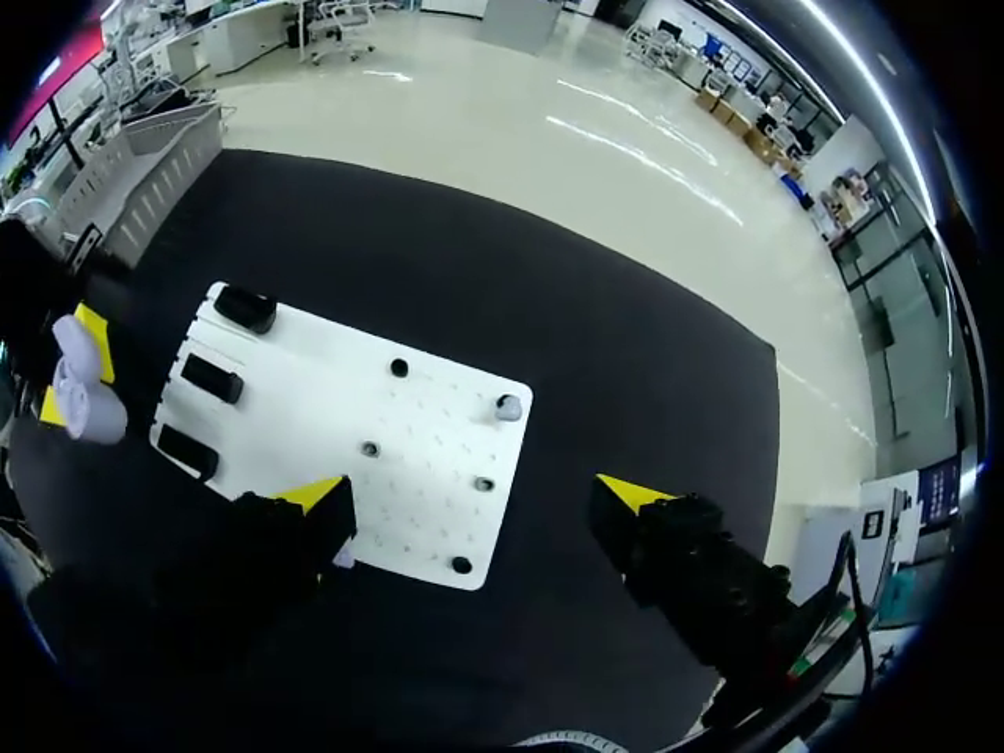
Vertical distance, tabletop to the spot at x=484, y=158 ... 1.7 centimeters
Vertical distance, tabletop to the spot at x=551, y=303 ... 0.0 centimeters
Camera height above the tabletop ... 23.6 centimeters
